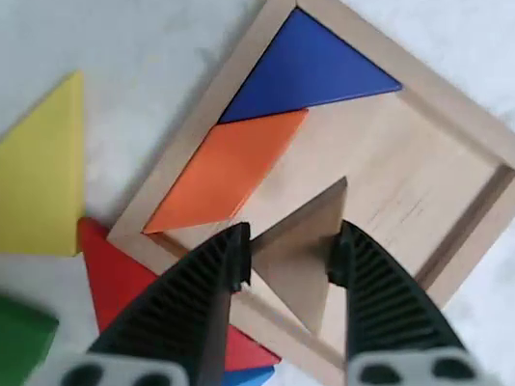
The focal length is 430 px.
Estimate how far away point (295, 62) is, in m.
0.16
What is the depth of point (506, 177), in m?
0.17
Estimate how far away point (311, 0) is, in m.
0.15
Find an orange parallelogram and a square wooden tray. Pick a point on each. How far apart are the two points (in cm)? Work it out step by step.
Orange parallelogram: at (229, 172), depth: about 16.3 cm
Square wooden tray: at (478, 190), depth: about 17.2 cm
Difference across the image: about 9.7 cm
Depth difference = 17.2 - 16.3 = 0.9 cm
Distance = sqrt(difference across the image^2 + depth difference^2) = sqrt(9.7^2 + 0.9^2) = 9.7 cm
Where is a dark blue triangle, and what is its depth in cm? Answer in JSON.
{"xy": [307, 68], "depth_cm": 15.9}
